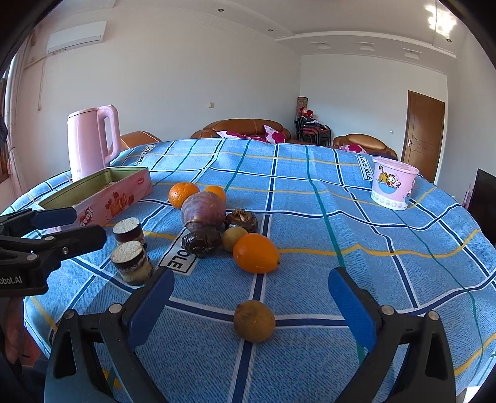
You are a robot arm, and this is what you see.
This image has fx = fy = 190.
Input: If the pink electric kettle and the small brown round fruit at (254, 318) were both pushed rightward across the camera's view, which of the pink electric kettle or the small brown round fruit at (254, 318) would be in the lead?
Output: the small brown round fruit
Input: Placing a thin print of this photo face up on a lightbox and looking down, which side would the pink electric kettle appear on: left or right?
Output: left
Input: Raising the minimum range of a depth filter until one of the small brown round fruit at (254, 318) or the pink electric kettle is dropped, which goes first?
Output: the small brown round fruit
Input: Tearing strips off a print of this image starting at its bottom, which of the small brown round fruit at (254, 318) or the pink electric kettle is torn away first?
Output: the small brown round fruit
